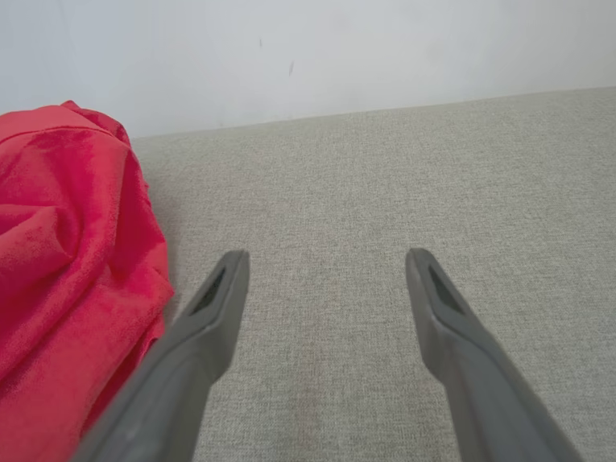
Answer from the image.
The 3D distance between the spot at (415, 222) and the spot at (535, 174) comes to 10 centimeters.
Judging by eye, the spot at (352, 242) is 24 centimeters from the camera.
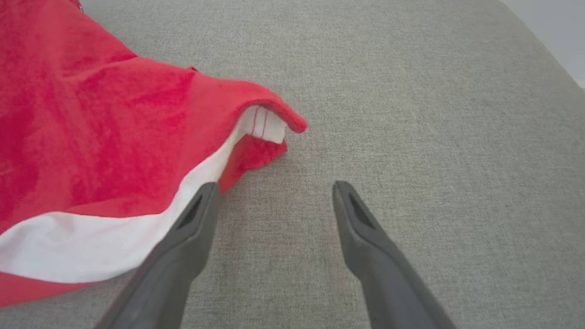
The 3D distance between the spot at (228, 286) and the spot at (362, 93) comes to 16 centimeters.
Judging by eye, the spot at (491, 19) is 30 centimeters from the camera.
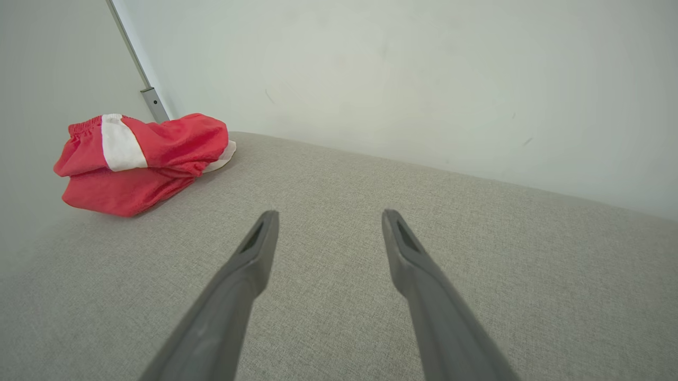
The 3D distance between the spot at (64, 17) and the spot at (170, 180) comes to 70 centimeters.
Judging by eye, the spot at (64, 17) is 62 centimeters from the camera.
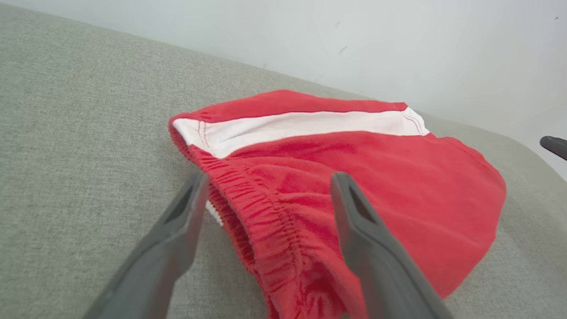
The 3D distance between the spot at (146, 159) and the spot at (311, 21) comes to 39 centimeters.
Judging by eye, the spot at (424, 34) is 54 centimeters from the camera.
